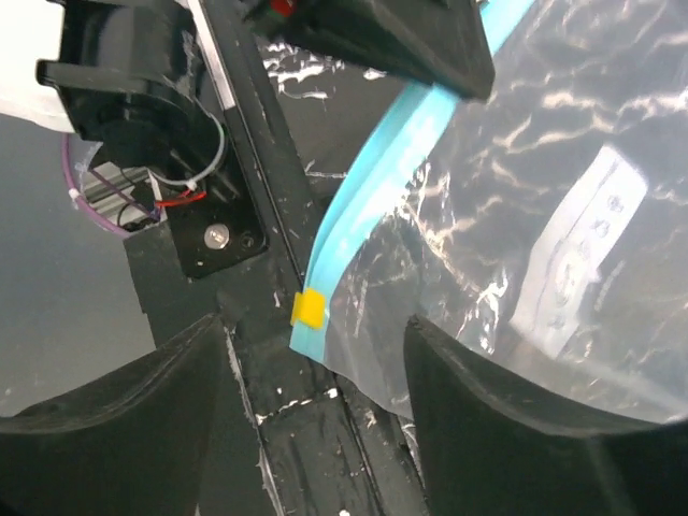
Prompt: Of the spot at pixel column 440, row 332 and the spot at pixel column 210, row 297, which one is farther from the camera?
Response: The spot at pixel column 210, row 297.

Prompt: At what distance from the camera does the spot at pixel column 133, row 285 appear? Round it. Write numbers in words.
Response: Thirty-six centimetres.

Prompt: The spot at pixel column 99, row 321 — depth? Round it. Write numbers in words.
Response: Thirty-six centimetres.

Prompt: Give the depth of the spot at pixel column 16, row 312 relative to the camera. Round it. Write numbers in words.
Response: Thirty-seven centimetres.

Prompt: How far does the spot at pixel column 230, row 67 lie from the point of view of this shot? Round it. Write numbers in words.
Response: Thirty-nine centimetres.

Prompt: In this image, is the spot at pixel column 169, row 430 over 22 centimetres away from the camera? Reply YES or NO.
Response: NO.

